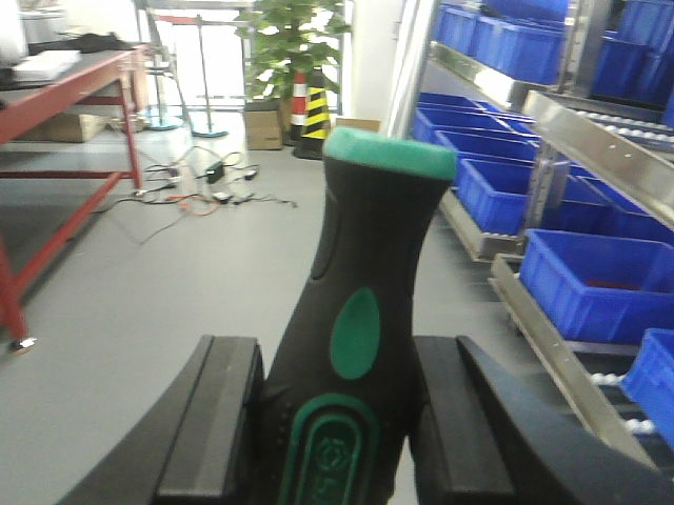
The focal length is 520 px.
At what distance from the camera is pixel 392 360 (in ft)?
0.319

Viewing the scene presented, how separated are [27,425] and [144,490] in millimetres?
1774

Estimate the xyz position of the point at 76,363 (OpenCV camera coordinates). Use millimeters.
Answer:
(-868, 430, 1761)

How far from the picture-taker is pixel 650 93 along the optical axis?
5.444 feet

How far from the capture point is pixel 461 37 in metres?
2.053

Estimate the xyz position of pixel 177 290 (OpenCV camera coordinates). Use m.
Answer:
(-0.651, 0.228, 2.153)

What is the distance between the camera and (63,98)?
207.9 centimetres

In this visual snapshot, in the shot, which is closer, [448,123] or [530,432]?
[530,432]

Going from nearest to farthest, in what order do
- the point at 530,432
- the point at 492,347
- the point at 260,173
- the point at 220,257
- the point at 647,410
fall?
1. the point at 530,432
2. the point at 647,410
3. the point at 492,347
4. the point at 220,257
5. the point at 260,173

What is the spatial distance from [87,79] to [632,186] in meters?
2.188

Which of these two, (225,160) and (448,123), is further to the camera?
(225,160)

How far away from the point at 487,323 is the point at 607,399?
0.769m

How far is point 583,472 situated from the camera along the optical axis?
68 mm

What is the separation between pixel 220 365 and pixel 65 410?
174.7 cm

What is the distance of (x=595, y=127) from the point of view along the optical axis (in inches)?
45.46

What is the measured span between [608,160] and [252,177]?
8.094 feet

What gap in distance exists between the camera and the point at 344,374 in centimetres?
9.6

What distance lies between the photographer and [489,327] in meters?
1.981

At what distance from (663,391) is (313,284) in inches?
49.35

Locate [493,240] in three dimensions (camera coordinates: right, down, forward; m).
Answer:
(0.556, 0.017, 1.834)

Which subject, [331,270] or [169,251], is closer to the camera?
[331,270]

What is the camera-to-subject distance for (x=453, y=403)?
0.091 metres

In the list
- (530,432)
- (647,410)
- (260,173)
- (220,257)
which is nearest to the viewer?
(530,432)
